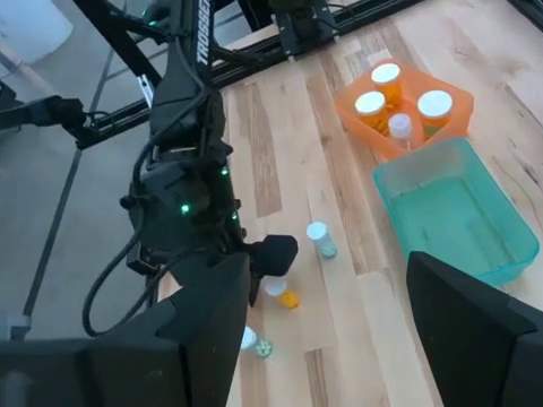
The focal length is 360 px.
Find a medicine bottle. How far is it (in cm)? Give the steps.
Pixel: (436, 101)
Opposite edges: (421, 116), (451, 107)
Apparent size = √((451 - 421)² + (116 - 107)²) = 31 px
Physical size ≈ 4.1 cm
Depth = focal length × physical size / apparent size = 360 × 4.1 / 31 = 47.6 cm
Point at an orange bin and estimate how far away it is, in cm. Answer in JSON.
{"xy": [420, 83], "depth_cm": 56.7}
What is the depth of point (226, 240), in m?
0.429
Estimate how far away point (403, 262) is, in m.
0.475
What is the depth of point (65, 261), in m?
2.102
